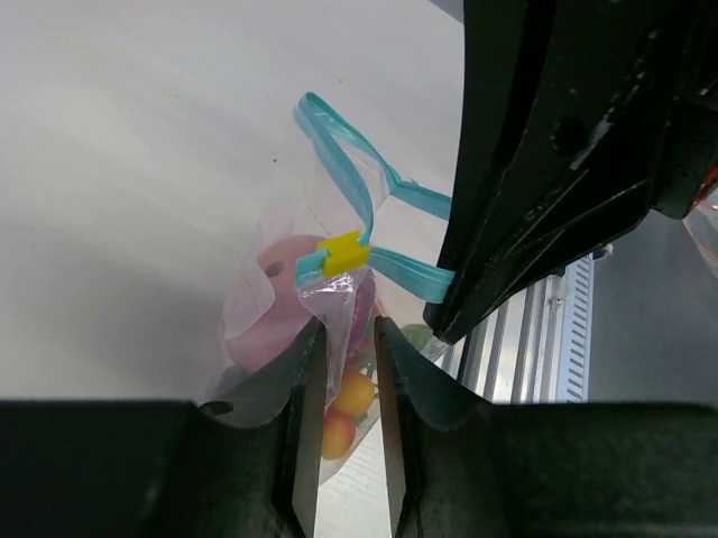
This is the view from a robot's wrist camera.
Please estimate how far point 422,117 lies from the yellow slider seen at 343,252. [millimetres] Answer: 411 mm.
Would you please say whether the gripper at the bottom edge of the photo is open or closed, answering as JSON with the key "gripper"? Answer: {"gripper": "open"}
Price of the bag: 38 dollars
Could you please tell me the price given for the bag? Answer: The price given for the bag is 38 dollars.
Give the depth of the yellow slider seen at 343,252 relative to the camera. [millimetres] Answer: 133 mm.
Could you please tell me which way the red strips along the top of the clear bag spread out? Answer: The strips are teal, not red.
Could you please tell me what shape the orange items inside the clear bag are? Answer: The orange items are round.
